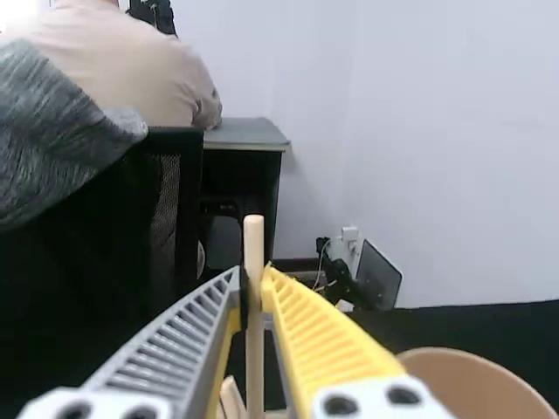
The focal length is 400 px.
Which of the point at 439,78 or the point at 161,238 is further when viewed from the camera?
the point at 439,78

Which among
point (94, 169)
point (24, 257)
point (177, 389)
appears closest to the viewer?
point (177, 389)

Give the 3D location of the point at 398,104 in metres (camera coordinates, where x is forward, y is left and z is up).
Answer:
(1.130, -0.365, 0.285)

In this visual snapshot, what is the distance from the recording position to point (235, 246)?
0.80 m

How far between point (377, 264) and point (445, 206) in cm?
35.5

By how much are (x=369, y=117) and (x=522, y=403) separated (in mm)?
1179

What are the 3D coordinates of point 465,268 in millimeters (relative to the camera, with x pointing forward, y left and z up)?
(899, -440, -144)

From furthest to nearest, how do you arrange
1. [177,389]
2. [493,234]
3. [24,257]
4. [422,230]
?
1. [422,230]
2. [493,234]
3. [24,257]
4. [177,389]

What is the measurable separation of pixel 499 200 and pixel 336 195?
742 mm

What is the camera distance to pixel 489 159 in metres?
0.83

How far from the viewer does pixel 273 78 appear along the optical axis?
1416 mm

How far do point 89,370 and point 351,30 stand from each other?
128.5 cm

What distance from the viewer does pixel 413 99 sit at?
42.02 inches

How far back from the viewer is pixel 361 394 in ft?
0.24

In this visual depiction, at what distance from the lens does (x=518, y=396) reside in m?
0.18

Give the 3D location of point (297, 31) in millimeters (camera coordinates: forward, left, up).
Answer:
(1361, -93, 590)

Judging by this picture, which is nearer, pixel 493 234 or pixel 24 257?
pixel 24 257

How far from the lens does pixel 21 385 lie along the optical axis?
386mm

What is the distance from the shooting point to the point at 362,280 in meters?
1.34

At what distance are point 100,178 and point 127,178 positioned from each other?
0.03 metres

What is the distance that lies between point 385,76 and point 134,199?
93.5 cm

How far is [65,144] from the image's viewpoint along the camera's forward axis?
34.9cm

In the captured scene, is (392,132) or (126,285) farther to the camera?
(392,132)
